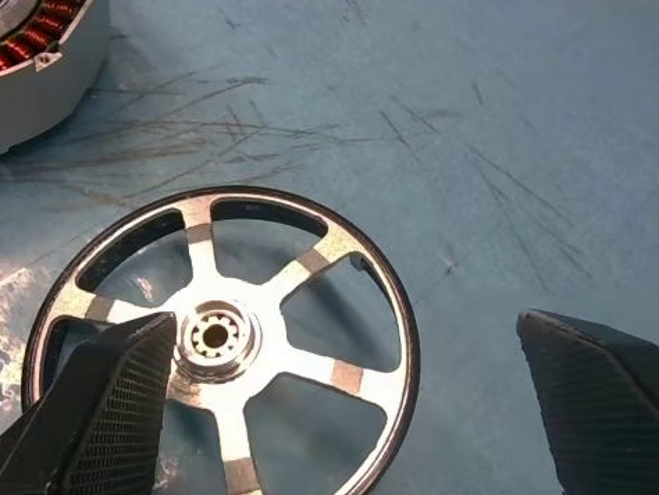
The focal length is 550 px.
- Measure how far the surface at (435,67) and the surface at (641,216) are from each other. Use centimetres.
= 9.9
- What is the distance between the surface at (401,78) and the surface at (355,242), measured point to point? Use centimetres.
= 10.6
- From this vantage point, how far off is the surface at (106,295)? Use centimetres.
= 13.8
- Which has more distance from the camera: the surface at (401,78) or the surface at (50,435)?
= surface at (401,78)
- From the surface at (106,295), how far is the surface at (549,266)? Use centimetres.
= 14.4
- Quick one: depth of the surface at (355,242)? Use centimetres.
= 12.6
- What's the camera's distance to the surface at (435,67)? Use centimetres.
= 22.0
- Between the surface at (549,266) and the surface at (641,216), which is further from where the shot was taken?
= surface at (641,216)
